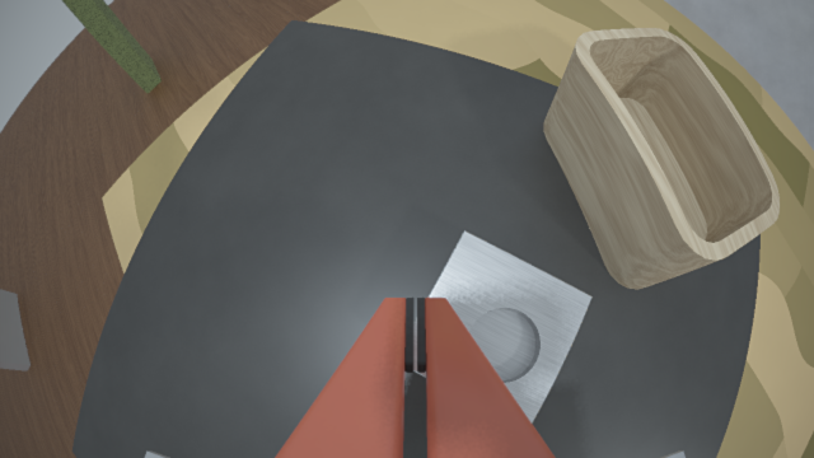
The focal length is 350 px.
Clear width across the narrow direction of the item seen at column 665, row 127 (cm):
7.3
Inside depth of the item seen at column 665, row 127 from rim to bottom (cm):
5.6
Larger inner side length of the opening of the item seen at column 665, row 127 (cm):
10.4
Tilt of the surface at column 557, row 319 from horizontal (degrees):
0
